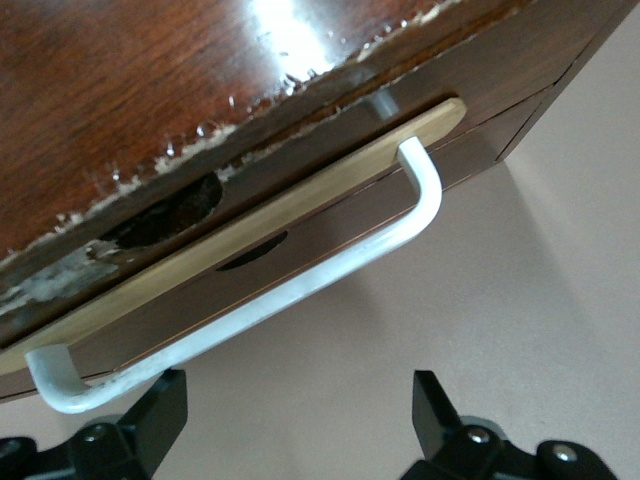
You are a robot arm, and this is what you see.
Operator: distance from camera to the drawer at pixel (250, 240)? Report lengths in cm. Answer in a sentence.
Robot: The depth is 15.3 cm.
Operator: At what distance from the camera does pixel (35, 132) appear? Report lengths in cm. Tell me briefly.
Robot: 9.4 cm, roughly.
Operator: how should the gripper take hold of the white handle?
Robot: close the fingers around the long straight bar
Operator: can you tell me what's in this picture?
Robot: a white bar handle on a light wooden strip is attached to worn, dark brown wooden furniture, with black gripper fingers at the bottom of the view.
